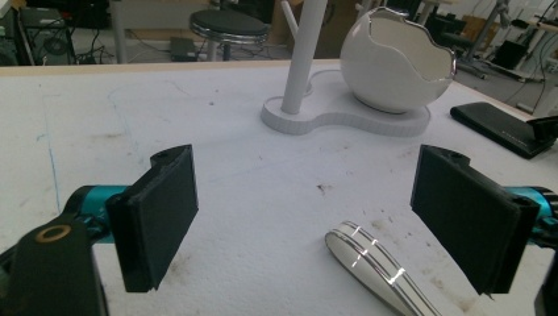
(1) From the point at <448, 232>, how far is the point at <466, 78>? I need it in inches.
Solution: 144.4
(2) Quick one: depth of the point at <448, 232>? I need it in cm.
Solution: 8.6
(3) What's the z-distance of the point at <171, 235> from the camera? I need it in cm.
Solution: 8.1
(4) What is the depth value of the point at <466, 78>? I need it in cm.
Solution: 305.4
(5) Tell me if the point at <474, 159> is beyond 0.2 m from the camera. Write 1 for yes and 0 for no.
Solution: 1
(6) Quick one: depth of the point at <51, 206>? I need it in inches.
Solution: 6.7
